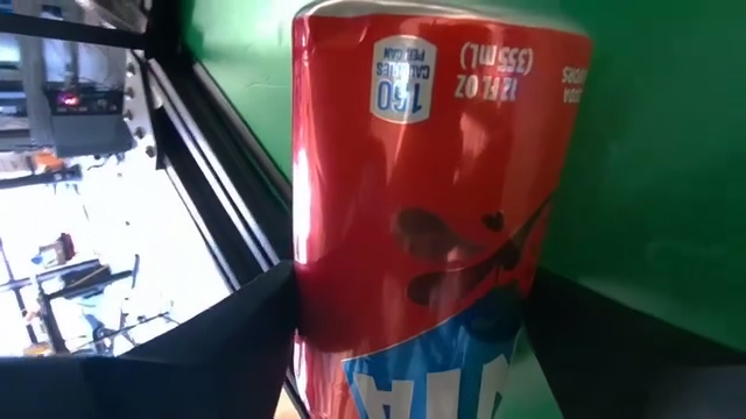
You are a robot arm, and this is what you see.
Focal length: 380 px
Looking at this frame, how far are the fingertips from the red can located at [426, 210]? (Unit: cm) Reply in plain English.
The red can located at [426, 210] is located 4.5 cm from the end effector's fingertips.
